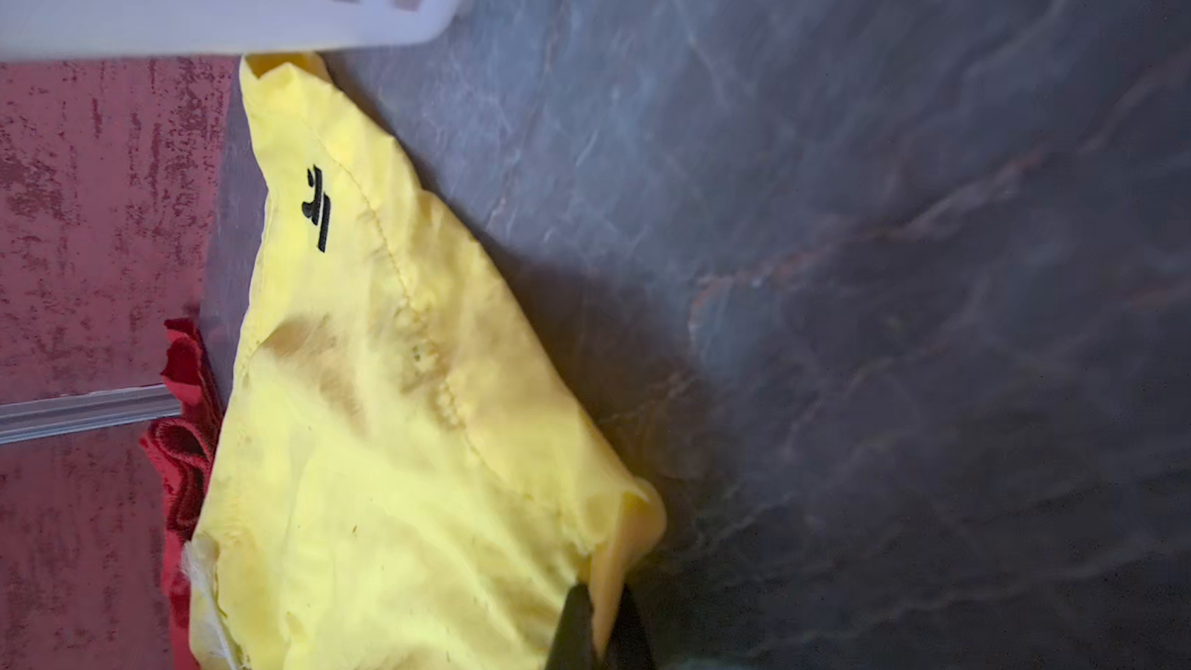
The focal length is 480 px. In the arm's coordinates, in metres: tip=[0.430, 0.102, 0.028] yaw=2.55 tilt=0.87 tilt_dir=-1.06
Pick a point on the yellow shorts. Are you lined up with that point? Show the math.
Yellow shorts: at (375, 514)
Spot straight below the gripper: (631, 584)
Error right in the image ≈ -0.105 m
Error up in the image ≈ -0.015 m (measured in the arm's xy plane; from this camera angle, the point appears above the landing spot)
Image right, in the arm's axes = (cos(yaw), sin(yaw)) = (cos(2.55), sin(2.55)) = (-0.830, 0.558)
Image up, in the arm's axes = (-sin(yaw), cos(yaw)) = (-0.558, -0.830)
Move = error right × image right + error up × image up = -0.105 × (-0.830, 0.558) + (-0.015) × (-0.558, -0.830) = (0.096, -0.046) m
Goal = tip + move = (0.430, 0.102) + (0.096, -0.046) = (0.526, 0.056) m
Distance to move = √(0.096² + (-0.046)²) = 0.106 m
Lined up (within 0.02 m)? 0.106 ≥ 0.02, so no
